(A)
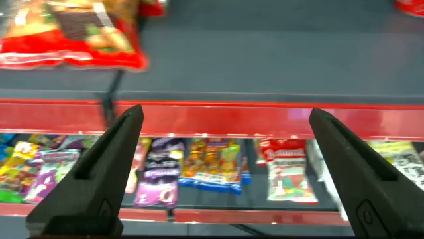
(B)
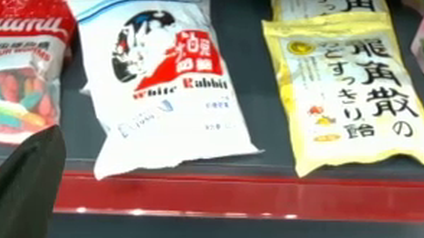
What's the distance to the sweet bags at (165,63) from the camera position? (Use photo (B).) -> It's roughly 13.8 inches from the lens.
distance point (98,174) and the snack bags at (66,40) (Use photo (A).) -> Straight line: 7.2 inches.
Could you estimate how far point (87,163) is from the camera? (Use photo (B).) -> I'd estimate 13.3 inches.
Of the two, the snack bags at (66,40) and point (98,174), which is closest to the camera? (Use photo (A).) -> Point (98,174) is nearer.
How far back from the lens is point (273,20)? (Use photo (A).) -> About 10.2 inches from the camera.
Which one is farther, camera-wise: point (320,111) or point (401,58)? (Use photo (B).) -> I'd go with point (401,58).
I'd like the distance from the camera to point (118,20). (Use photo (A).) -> Close to 8.1 inches.
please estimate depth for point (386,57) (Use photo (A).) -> Depth: 8.4 inches.
